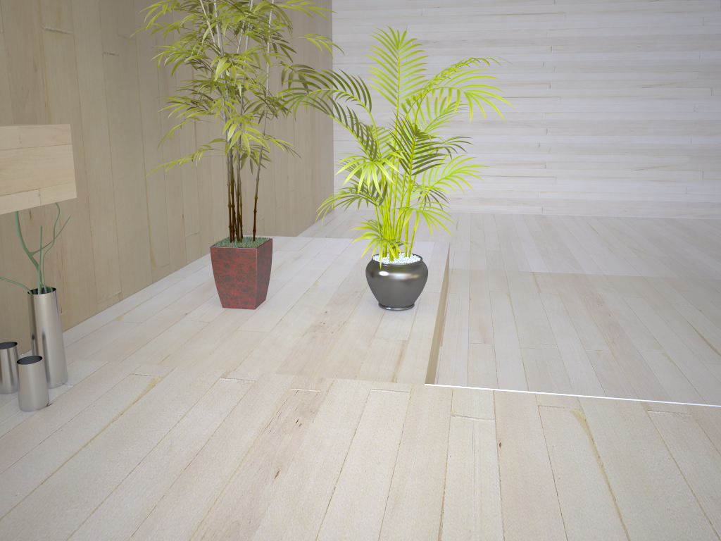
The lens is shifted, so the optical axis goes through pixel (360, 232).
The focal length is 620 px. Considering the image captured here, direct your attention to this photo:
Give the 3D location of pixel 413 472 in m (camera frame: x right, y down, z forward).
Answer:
(0.12, 0.54, 1.41)

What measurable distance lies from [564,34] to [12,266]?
5532 mm

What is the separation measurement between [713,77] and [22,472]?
6.47 metres

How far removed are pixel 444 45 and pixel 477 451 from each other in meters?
5.43

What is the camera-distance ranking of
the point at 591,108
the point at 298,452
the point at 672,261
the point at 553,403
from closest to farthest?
the point at 298,452, the point at 553,403, the point at 672,261, the point at 591,108

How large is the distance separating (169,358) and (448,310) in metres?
1.73

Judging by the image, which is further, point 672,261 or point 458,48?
point 458,48

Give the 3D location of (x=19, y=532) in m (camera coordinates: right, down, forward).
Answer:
(-0.67, 0.58, 1.22)

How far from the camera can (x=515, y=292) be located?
3.72 meters

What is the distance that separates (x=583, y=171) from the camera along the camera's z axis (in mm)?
6321

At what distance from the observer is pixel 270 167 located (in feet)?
15.2

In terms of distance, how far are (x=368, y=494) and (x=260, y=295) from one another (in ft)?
4.50

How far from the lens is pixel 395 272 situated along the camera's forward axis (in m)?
2.45

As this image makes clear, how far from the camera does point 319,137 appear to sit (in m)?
6.09

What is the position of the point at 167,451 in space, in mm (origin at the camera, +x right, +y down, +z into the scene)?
(-466, 526, 1503)

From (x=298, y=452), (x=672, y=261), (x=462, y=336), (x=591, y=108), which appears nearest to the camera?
(x=298, y=452)

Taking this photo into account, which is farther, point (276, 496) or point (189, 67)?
point (189, 67)

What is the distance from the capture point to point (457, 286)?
12.6 feet

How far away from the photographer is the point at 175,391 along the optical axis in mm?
1823

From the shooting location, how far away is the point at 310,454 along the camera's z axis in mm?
1490

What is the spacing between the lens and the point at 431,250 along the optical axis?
12.0 feet

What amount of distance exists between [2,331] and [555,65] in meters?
5.55
